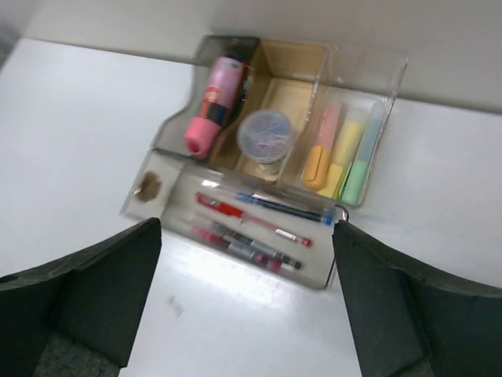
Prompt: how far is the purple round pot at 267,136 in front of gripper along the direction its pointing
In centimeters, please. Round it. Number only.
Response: 17

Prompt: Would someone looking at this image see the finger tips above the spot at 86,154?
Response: no

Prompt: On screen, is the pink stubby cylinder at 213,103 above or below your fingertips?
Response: above

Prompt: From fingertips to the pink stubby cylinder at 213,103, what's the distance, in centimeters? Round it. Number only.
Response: 26

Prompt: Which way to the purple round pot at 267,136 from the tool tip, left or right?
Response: right

